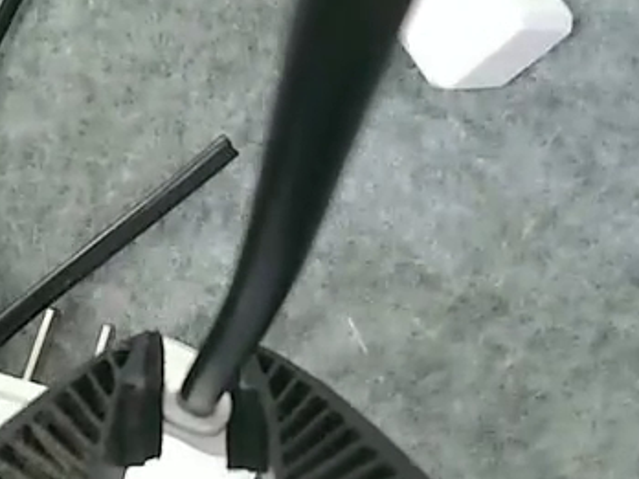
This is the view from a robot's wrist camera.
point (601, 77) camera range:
185 millimeters
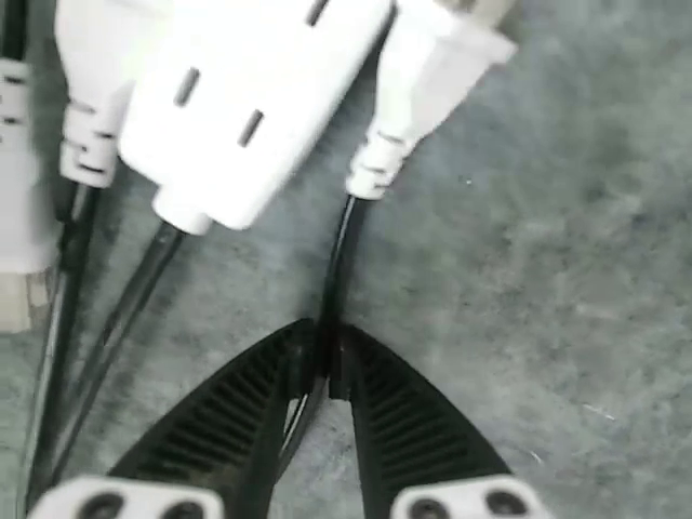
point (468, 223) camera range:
117 millimeters
